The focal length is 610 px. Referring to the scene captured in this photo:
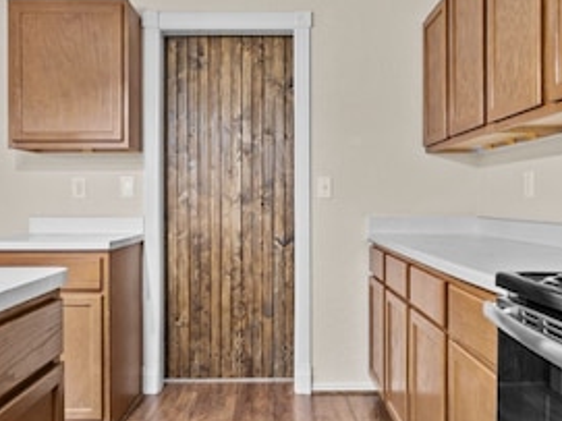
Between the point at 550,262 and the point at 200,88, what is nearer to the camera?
the point at 550,262

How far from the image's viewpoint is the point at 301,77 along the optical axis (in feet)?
11.1

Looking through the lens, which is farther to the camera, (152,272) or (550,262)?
(152,272)

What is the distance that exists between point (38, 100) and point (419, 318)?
2140 millimetres

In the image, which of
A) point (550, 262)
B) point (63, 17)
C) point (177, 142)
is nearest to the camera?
point (550, 262)

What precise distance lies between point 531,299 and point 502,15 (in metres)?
1.27

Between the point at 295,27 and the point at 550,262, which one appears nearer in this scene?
the point at 550,262

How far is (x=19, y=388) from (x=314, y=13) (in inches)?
105

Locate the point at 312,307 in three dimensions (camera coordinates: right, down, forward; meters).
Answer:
(0.17, 0.54, 3.46)

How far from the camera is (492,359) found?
1495mm

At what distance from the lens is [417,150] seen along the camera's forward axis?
11.3 ft

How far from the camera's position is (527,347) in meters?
1.12

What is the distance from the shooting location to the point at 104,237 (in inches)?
117

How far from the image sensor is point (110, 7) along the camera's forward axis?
3043mm

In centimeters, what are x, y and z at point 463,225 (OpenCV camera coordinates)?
(101, 8, 340)

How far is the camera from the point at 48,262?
2793 mm

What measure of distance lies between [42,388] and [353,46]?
102 inches

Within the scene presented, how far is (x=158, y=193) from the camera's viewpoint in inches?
134

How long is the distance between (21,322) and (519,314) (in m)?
1.03

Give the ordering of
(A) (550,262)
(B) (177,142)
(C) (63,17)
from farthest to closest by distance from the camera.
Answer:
(B) (177,142), (C) (63,17), (A) (550,262)

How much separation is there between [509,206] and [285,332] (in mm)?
1474

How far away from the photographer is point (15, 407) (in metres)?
1.28

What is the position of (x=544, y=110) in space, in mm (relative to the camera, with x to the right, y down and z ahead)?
(788, -301, 1822)
